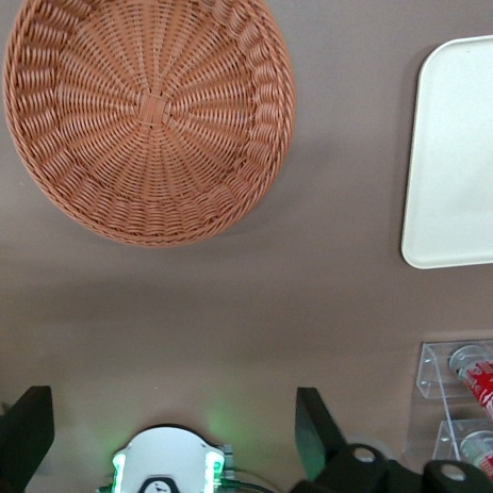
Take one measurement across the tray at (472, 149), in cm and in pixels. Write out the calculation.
Real size ≈ 27.1 cm
Edges: (473, 37), (473, 264)
Size in the image = 264 - 37 = 227 px
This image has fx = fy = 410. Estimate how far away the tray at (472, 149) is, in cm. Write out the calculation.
Depth = focal length × real size / size in the image = 410 × 27.1 / 227 = 48.9 cm
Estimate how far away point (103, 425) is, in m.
0.683
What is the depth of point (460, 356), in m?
0.586
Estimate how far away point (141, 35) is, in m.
0.421
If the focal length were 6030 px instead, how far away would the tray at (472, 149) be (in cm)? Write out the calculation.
Depth = focal length × real size / size in the image = 6030 × 27.1 / 227 = 719.9 cm
